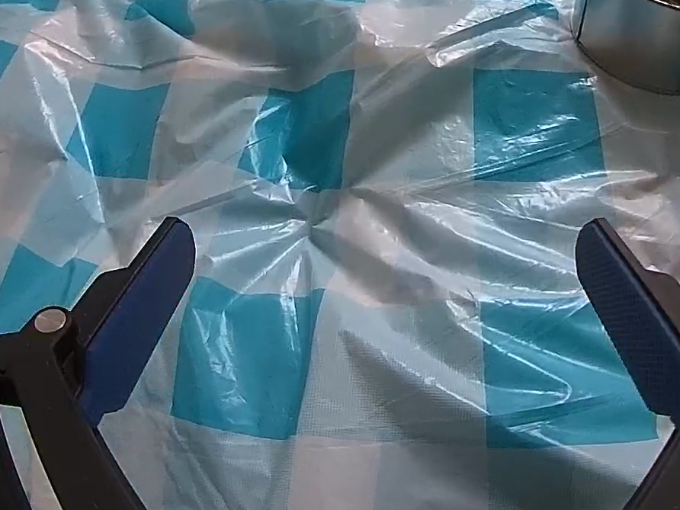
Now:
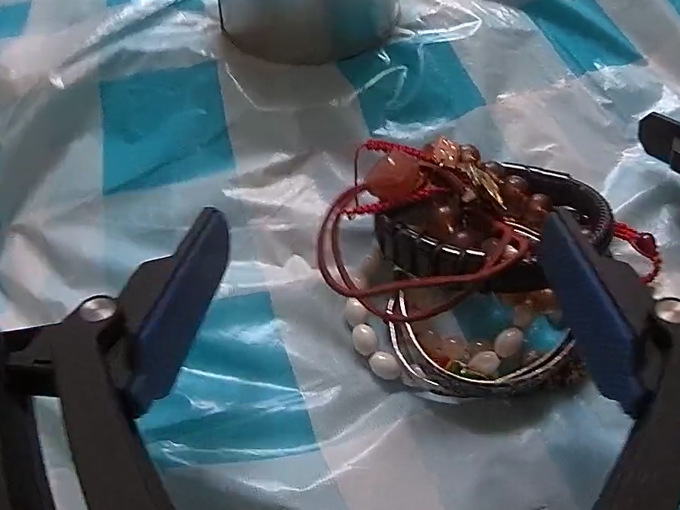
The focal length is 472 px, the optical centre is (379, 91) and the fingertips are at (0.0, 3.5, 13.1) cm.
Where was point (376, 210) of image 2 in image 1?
out of view
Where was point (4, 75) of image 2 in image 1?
[366, 40]
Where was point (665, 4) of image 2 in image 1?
out of view
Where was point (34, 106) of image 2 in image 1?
[406, 78]
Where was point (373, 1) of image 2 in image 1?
out of view
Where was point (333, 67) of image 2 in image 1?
out of view
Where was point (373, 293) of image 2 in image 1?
out of view
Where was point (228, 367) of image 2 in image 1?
[600, 359]
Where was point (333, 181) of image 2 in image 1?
out of view
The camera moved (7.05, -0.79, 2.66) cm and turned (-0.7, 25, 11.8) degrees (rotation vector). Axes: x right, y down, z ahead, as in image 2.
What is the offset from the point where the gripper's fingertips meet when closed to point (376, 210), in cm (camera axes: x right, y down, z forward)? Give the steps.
In image 1: out of view, so can't triangulate
Estimated depth: about 15.1 cm
Right of the camera = (x - centre x) * depth / focal length = (376 - 379) * 15.1 / 472 = -0.1 cm
Down from the camera = (y - centre y) * depth / focal length = (210 - 91) * 15.1 / 472 = 3.8 cm
Offset = (right, down, depth) - fingertips = (-0.1, 3.8, 15.1) - (0.0, 3.5, 13.1) = (-0.1, 0.3, 2.0) cm
Is that point where the fingertips would close? no
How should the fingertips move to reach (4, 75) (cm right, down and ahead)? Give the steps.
In image 1: (366, 40)
Lens distortion: too large to triangulate
Estimated depth: about 16.4 cm
Right of the camera: about -17.1 cm
Down from the camera: about -0.7 cm
Offset = (right, down, depth) - fingertips = (-17.1, -0.7, 16.4) - (0.0, 3.5, 13.1) = (-17.1, -4.2, 3.3) cm
Is that point where the fingertips would close? no
